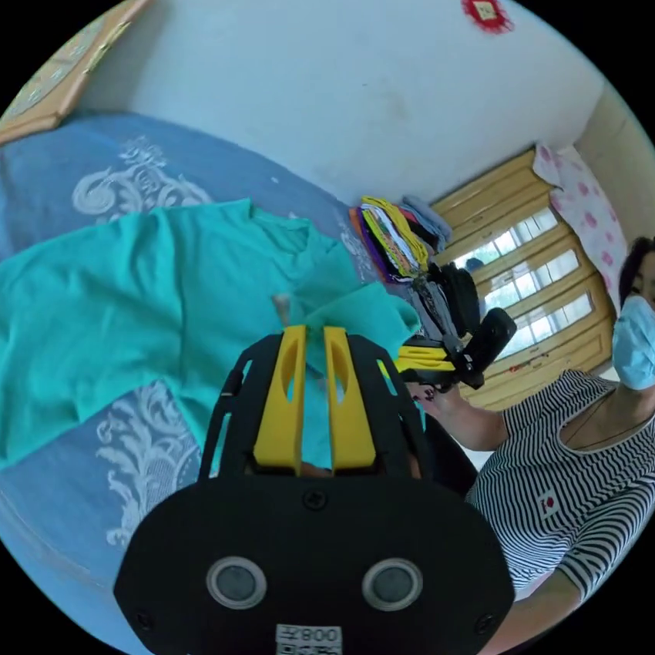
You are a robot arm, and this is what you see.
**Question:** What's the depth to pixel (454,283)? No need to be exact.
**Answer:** Its depth is about 163 cm.

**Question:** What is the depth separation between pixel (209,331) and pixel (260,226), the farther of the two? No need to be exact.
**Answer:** Pixel (260,226) is 25 cm farther back.

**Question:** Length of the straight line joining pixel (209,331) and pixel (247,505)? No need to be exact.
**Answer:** approx 41 cm

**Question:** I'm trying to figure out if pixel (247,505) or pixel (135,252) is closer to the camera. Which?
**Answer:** Looks like pixel (247,505).

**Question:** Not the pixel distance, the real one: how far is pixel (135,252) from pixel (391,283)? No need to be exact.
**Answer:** Around 149 cm, point to point.

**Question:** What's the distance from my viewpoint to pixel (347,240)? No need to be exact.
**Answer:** Roughly 126 cm from the viewpoint.

